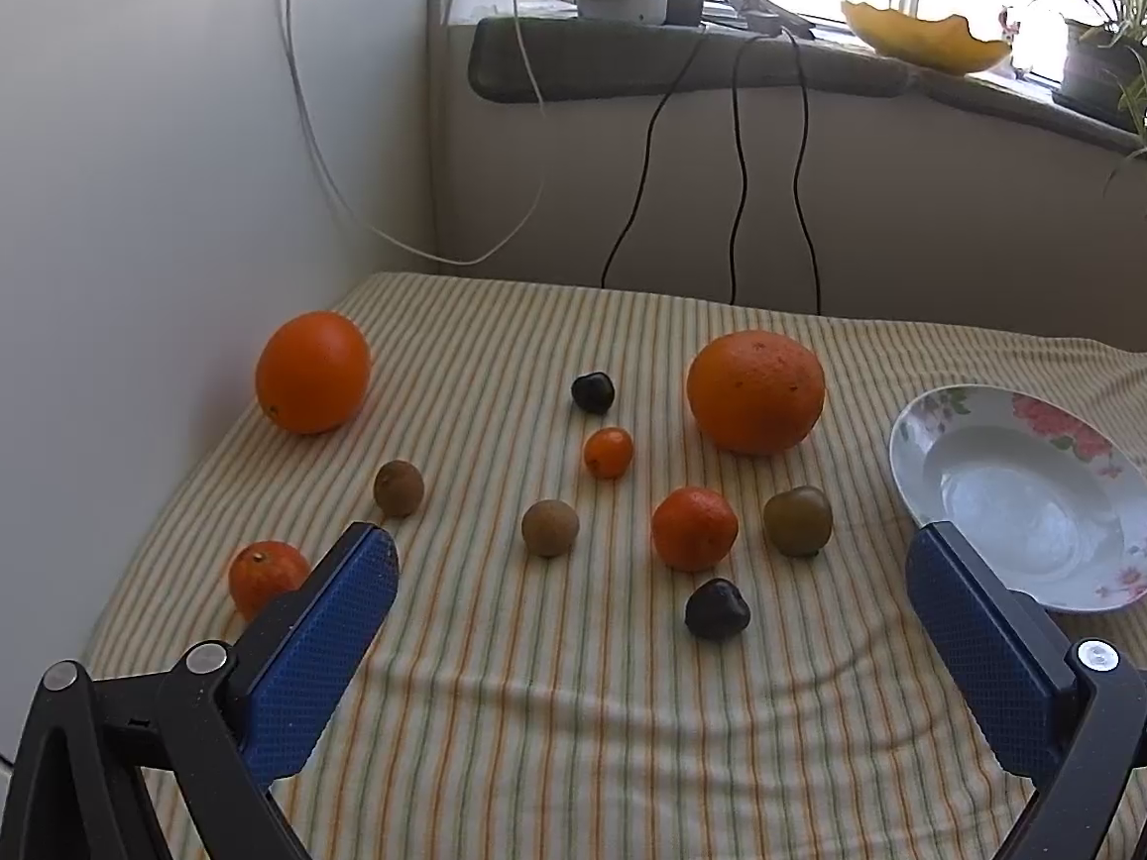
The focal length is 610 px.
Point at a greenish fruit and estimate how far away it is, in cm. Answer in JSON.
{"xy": [797, 519], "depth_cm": 26.5}
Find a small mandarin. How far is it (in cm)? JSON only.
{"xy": [267, 575], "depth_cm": 19.8}
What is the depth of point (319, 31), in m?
0.34
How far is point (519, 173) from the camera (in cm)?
57.1
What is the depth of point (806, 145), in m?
0.54
